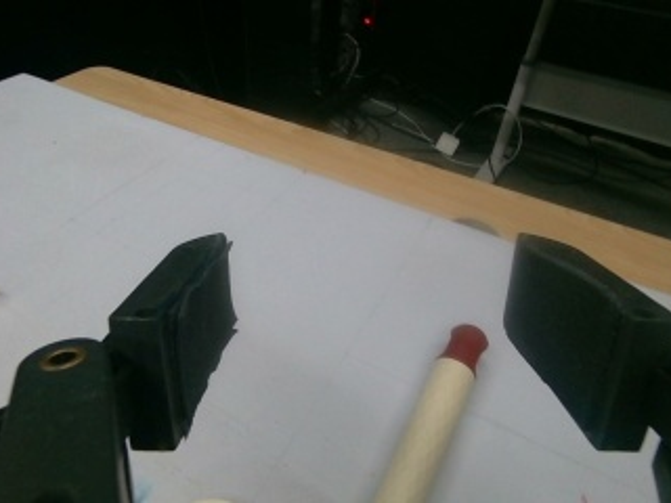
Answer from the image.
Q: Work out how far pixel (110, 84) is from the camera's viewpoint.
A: 55.9 centimeters.
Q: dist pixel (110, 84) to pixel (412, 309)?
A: 48.6 centimeters.
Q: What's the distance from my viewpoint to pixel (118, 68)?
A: 140.2 centimeters.
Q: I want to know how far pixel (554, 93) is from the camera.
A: 145.7 centimeters.
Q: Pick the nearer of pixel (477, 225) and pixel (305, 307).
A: Pixel (305, 307).
